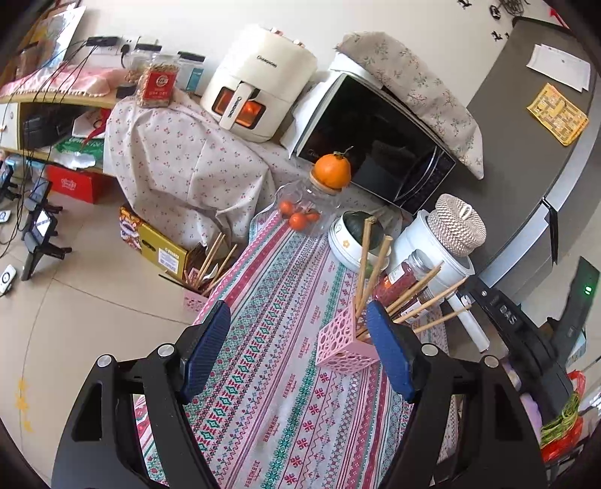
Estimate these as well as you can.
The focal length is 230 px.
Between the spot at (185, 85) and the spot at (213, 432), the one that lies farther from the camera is the spot at (185, 85).
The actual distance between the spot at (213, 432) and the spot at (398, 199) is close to 72 cm.
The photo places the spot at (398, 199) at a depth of 67 cm.
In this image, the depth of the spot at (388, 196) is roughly 67 cm.
